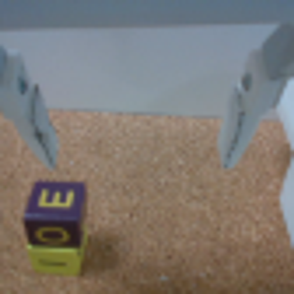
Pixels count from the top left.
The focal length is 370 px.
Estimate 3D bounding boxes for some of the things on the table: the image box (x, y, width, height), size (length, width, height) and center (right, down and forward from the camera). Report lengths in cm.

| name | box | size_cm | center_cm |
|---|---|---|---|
| yellow block | [28, 231, 60, 45] | [4.2, 1.6, 3.5] | [-6.3, 8.3, 27.4] |

